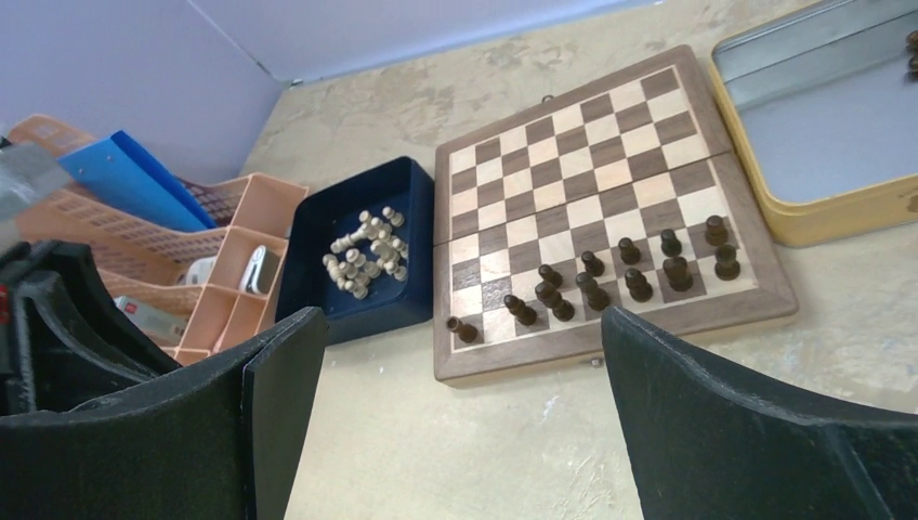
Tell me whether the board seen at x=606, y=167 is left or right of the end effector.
Right.
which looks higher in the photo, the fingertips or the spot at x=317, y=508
The fingertips.
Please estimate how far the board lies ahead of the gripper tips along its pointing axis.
Approx. 262 mm.
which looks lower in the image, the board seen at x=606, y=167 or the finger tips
The finger tips.
